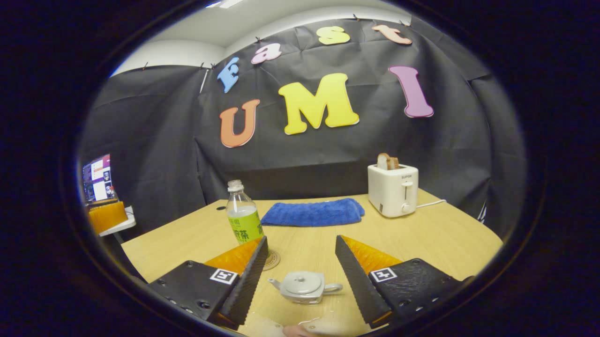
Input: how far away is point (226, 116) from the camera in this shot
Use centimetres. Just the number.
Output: 80.3
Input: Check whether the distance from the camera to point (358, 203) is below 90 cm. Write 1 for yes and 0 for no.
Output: 1
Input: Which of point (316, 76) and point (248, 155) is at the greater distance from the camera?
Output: point (248, 155)
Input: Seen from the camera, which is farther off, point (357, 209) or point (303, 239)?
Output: point (357, 209)
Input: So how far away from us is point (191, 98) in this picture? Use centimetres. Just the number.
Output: 71.3
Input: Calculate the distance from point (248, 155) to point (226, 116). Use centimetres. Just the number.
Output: 34.9
